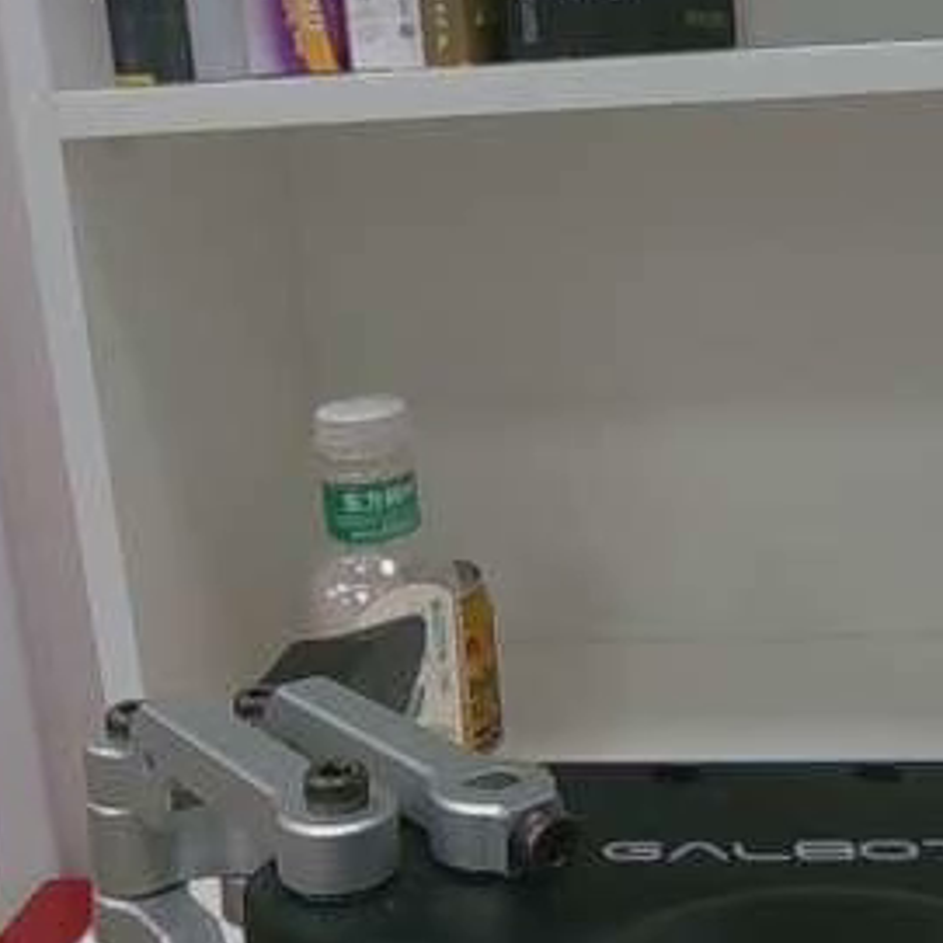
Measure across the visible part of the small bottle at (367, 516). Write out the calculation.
Real span ~ 3.7 cm
Edge pixels: (325, 516), (419, 516)
Apparent span = 419 - 325 = 94 px
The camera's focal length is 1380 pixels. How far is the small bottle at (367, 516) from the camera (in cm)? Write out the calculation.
Depth = focal length * real span / apparent span = 1380 * 3.7 / 94 = 54.3 cm
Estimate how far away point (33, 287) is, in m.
0.767
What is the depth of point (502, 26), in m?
0.544
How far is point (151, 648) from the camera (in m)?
0.560
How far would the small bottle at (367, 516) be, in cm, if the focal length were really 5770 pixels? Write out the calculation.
Depth = focal length * real span / apparent span = 5770 * 3.7 / 94 = 227.1 cm
